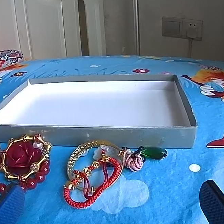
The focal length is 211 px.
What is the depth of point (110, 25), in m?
0.91
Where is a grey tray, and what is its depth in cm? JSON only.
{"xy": [91, 136], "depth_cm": 24.9}
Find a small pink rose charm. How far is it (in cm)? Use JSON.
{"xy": [134, 161], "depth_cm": 21.5}
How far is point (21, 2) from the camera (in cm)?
92.9
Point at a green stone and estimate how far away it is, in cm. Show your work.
Pixel: (154, 153)
Endpoints: (140, 151), (167, 154)
Size in pixels = sqrt((167 - 140)**2 + (154 - 151)**2) = 27 px
Physical size ~ 3.2 cm
Distance from the camera = focal length * physical size / size in pixels = 211 * 3.2 / 27 = 25.0 cm
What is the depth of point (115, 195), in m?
0.20
